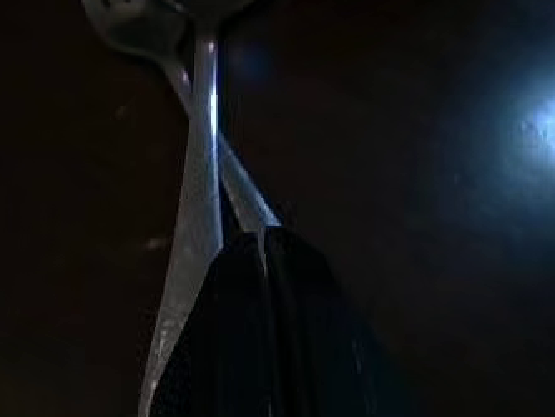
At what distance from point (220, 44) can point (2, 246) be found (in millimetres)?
62

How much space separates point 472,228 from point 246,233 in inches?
2.06

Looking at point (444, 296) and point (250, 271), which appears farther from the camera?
point (444, 296)

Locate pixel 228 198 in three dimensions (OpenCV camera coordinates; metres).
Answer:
(-0.009, -0.002, 0.127)

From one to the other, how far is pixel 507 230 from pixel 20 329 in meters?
0.093

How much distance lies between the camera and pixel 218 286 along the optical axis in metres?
0.086

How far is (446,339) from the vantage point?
0.396ft

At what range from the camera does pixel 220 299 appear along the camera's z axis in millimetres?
84

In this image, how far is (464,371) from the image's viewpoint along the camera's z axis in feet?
0.390

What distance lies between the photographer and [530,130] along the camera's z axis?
14.8 centimetres

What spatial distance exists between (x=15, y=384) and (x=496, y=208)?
0.097 metres

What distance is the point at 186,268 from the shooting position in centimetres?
12.2

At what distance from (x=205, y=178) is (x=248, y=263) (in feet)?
0.139

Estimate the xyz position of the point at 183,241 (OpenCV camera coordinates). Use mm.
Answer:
(-17, 6, 124)

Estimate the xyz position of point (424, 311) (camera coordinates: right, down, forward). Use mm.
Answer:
(25, 18, 123)

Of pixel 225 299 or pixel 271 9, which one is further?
pixel 271 9

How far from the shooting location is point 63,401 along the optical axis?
115mm

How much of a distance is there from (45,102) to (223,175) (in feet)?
0.144

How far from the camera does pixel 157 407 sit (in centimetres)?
7.5

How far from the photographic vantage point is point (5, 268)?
0.123m

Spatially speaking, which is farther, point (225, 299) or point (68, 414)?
point (68, 414)
